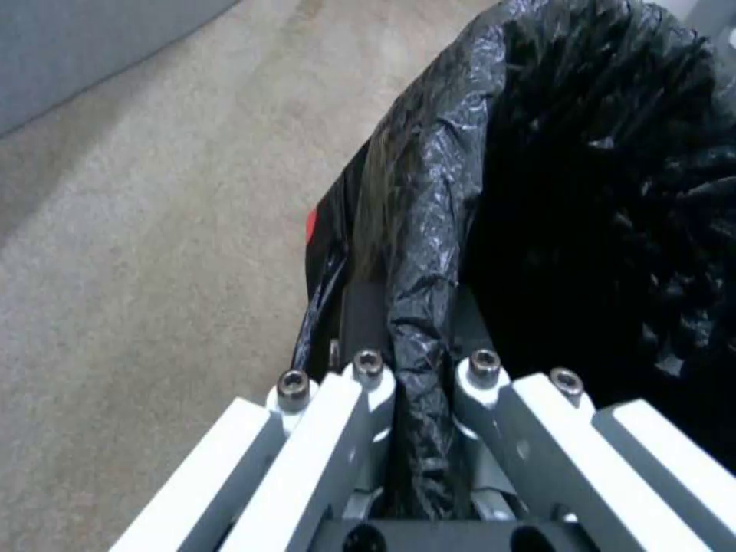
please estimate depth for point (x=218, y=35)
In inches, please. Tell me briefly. From where the picture was taken, point (x=218, y=35) is about 25.6 in away.
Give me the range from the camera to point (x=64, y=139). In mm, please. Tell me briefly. Measured from the camera, point (x=64, y=139) is 450 mm away.
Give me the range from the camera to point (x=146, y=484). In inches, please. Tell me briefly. In camera coordinates, point (x=146, y=484) has a depth of 12.7 in.
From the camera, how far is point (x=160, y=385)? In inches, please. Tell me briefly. The range from the camera to point (x=160, y=385) is 14.3 in.
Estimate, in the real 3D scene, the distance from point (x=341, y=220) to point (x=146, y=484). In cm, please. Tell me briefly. The distance from point (x=341, y=220) to point (x=146, y=484) is 28.4 cm.
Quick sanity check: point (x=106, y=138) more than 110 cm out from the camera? no
